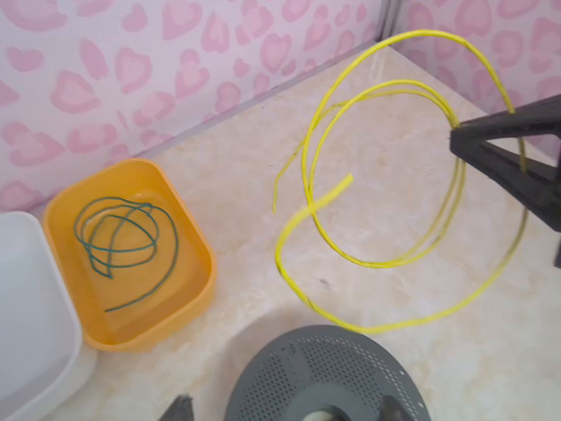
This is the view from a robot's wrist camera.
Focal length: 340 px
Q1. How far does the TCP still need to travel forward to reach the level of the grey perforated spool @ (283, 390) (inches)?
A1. About 6.5 in along the axis.

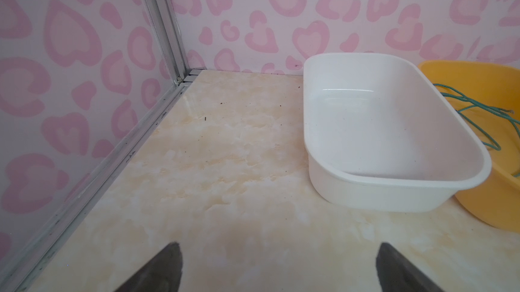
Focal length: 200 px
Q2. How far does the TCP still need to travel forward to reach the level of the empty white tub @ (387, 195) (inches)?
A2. About 3.0 in along the axis.

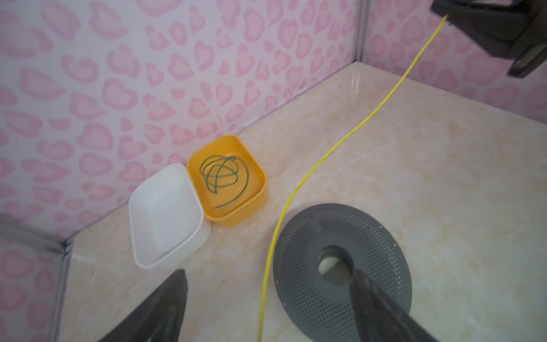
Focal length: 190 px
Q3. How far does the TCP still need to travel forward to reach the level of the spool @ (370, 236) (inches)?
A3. About 6.6 in along the axis.

